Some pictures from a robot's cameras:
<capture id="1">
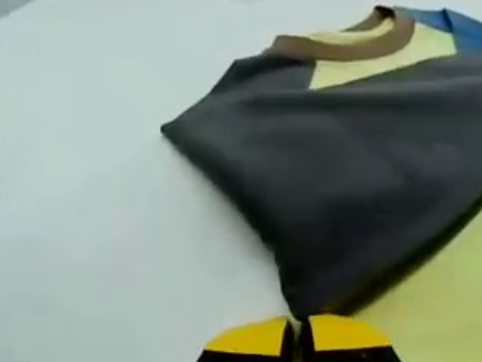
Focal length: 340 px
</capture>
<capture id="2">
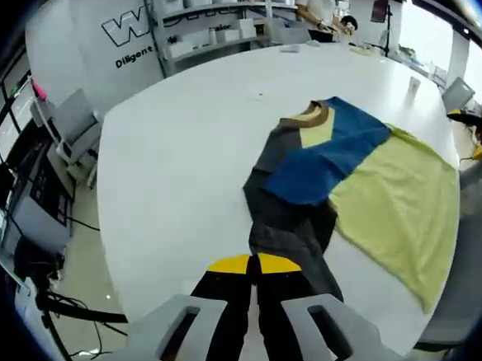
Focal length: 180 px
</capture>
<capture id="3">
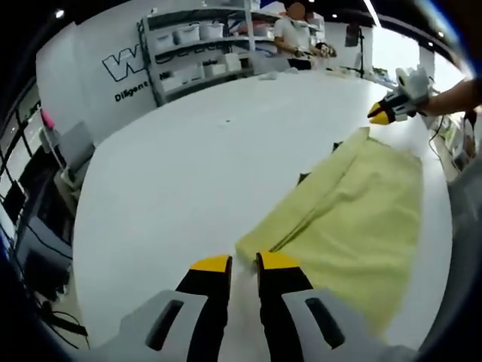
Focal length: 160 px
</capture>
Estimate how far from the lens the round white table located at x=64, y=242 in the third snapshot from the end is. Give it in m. approximately 0.169 m
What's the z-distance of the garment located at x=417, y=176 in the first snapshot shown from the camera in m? approximately 0.144 m
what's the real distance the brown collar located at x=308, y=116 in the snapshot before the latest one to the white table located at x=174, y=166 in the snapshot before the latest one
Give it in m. approximately 0.289 m
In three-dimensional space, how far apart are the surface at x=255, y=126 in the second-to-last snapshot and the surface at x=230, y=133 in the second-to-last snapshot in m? approximately 0.054 m
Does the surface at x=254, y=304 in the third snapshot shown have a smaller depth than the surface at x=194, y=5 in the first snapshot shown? yes
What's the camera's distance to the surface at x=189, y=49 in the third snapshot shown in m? approximately 1.806 m
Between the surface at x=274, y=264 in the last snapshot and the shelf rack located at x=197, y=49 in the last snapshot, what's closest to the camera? the surface at x=274, y=264 in the last snapshot
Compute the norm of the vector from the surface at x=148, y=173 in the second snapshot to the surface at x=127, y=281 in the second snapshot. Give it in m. approximately 0.204 m
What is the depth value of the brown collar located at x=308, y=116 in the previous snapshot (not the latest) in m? approximately 0.337 m
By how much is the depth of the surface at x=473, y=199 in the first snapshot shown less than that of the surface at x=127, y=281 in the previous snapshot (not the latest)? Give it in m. 0.048 m
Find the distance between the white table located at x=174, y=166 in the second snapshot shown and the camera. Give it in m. approximately 0.308 m
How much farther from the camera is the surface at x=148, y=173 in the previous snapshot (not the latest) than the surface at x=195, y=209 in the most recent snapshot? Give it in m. 0.105 m
